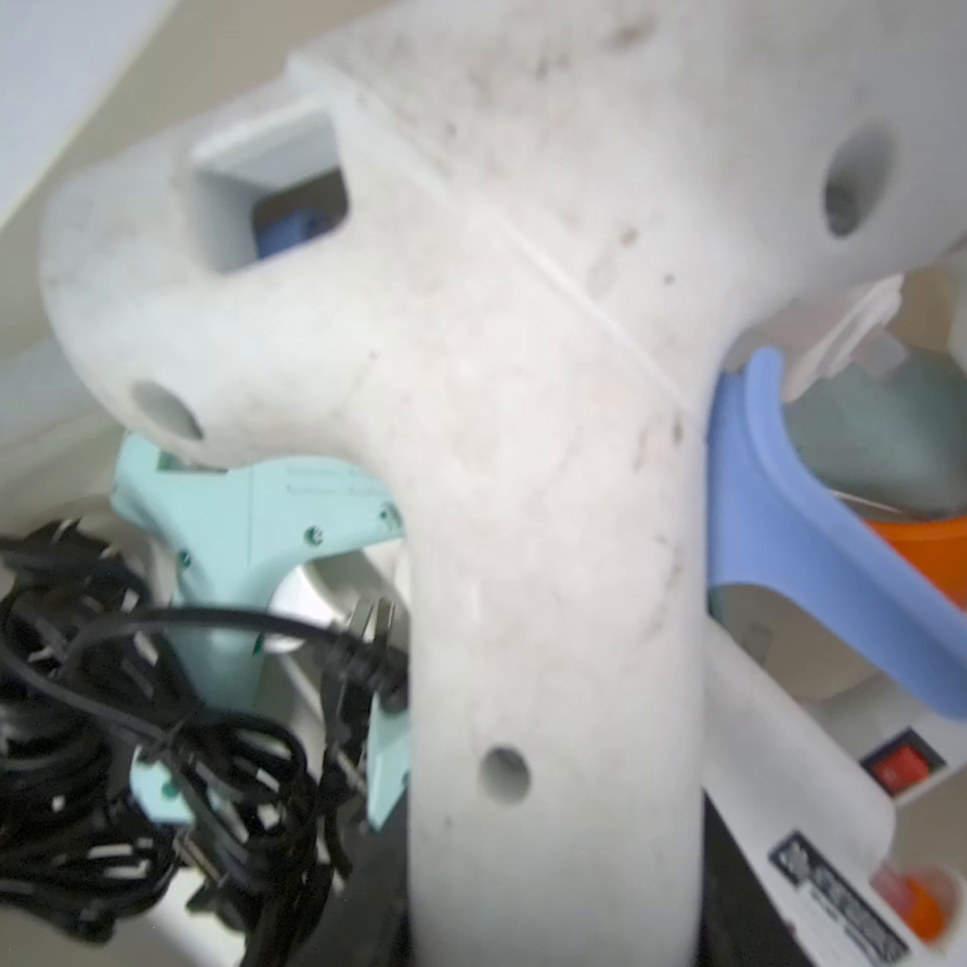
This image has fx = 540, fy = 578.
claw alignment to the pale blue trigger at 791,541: right 3.1 cm; up 5.0 cm
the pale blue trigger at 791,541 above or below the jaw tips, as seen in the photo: above
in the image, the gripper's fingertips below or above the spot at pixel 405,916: above
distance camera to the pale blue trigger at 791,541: 7.1 cm
